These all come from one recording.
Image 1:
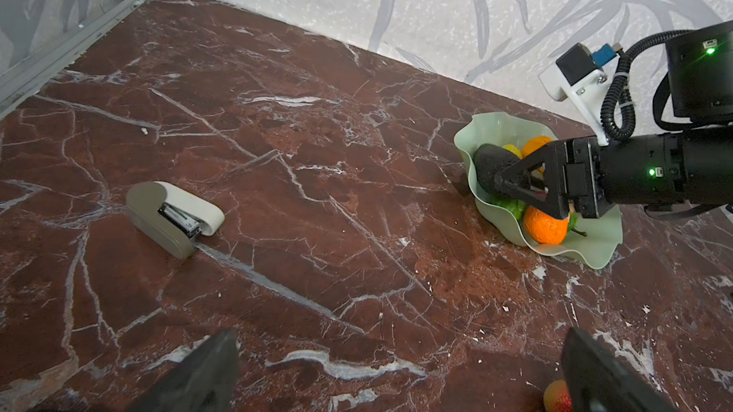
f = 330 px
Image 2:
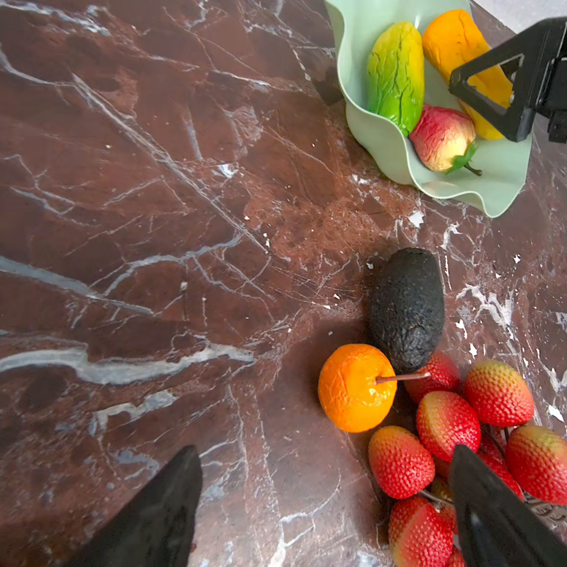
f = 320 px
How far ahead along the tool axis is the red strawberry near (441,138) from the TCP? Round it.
0.25 m.
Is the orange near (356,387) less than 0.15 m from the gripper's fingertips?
Yes.
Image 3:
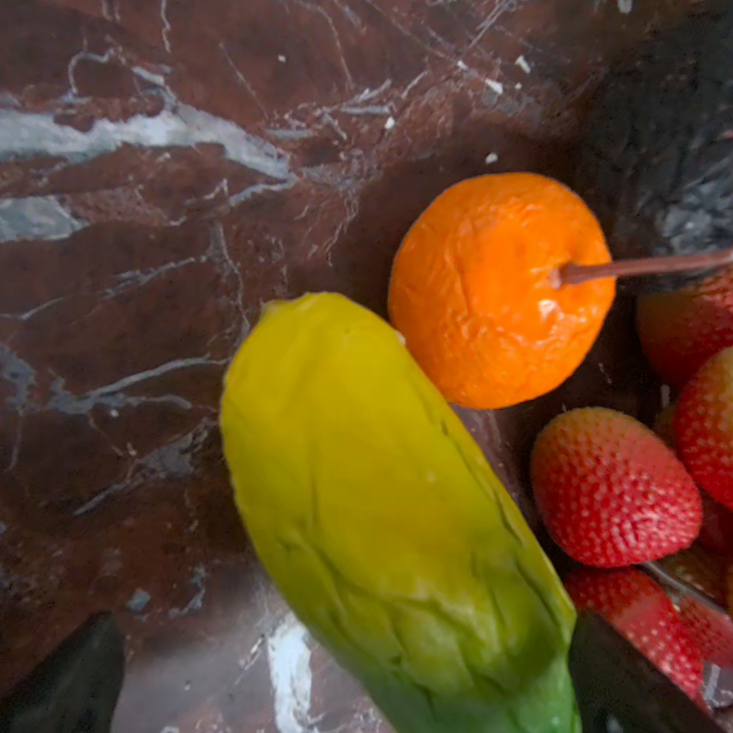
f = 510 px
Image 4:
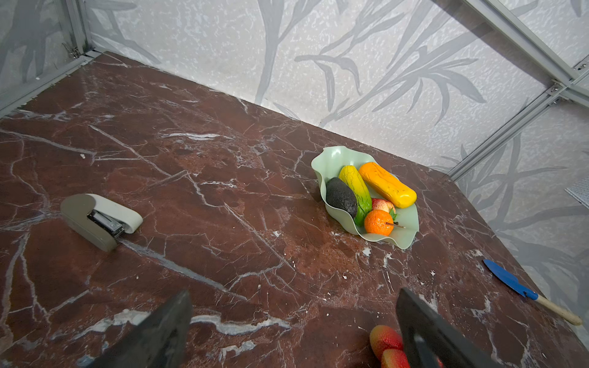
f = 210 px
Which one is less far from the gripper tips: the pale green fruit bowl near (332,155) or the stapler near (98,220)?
The stapler.
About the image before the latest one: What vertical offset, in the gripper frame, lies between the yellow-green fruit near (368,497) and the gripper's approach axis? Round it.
Up: 0.03 m.
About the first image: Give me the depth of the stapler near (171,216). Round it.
0.26 m.
